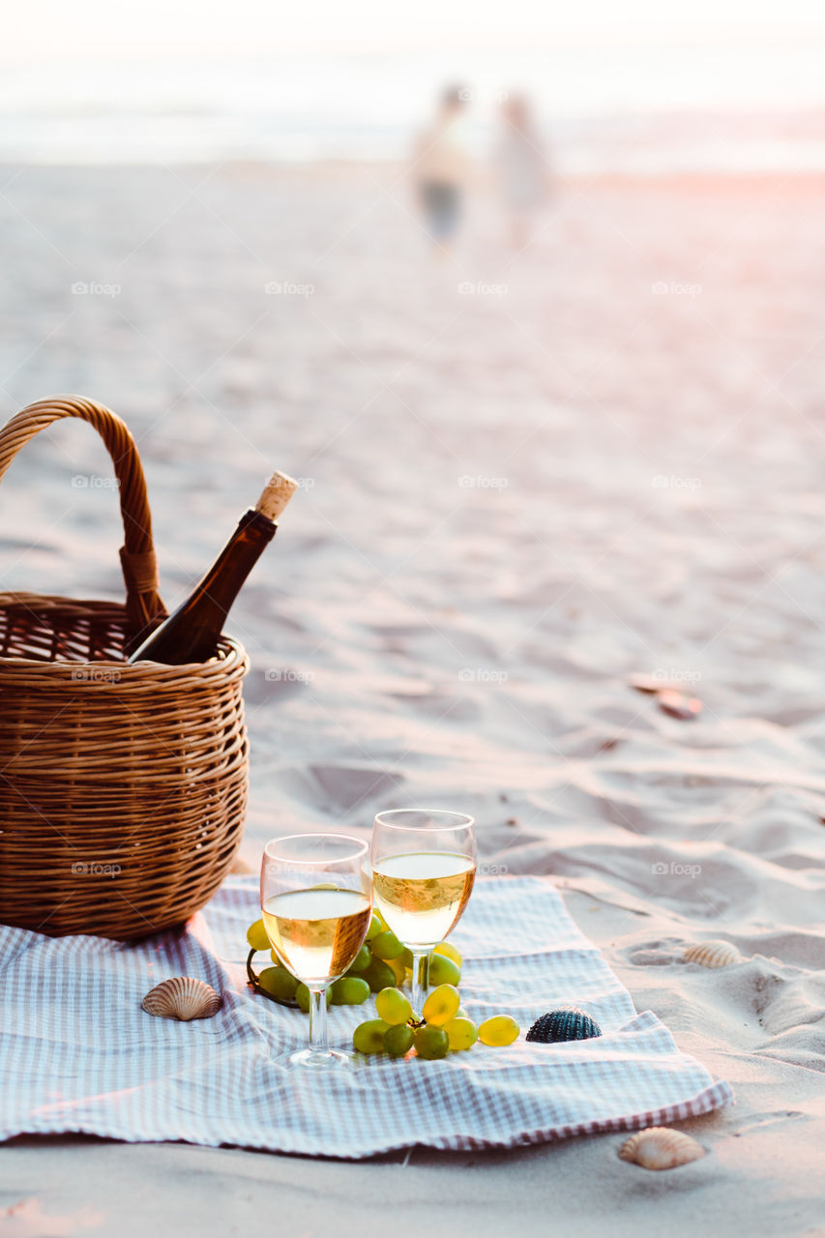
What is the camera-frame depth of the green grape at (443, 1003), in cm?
182.0
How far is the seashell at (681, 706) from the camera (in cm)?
278.7
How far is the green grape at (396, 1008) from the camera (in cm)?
181.8
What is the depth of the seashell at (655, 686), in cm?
292.0
